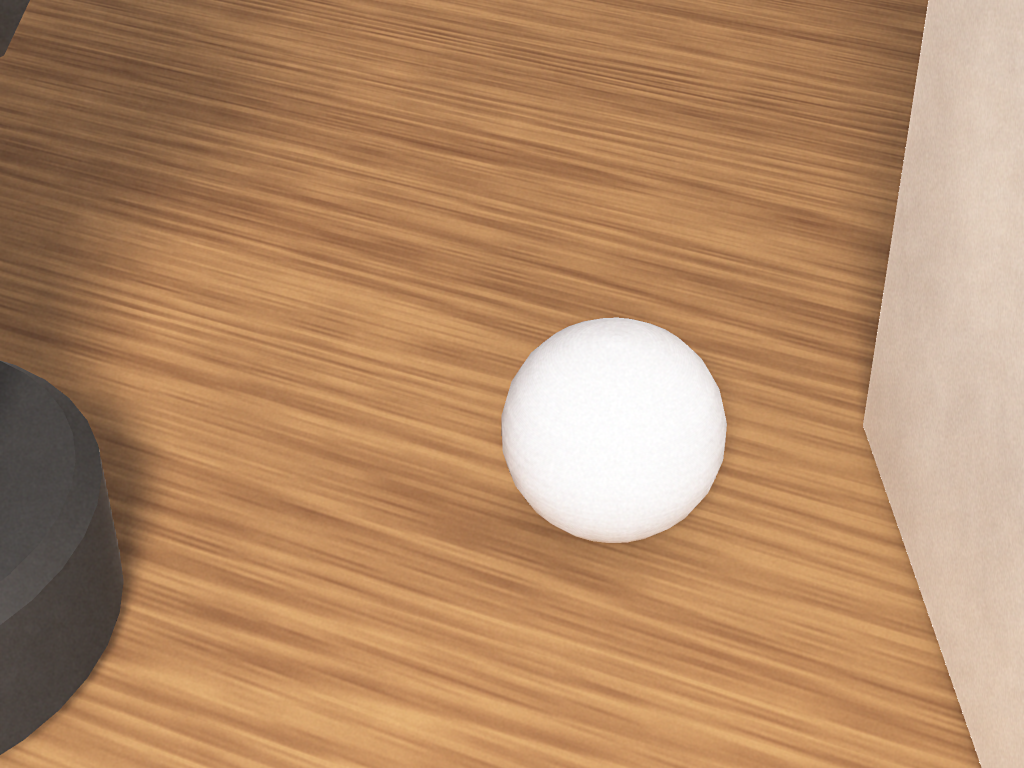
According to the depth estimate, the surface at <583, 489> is 0.315 m from the camera.
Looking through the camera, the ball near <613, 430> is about 0.311 m away.
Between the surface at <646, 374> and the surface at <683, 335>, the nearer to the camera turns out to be the surface at <646, 374>.
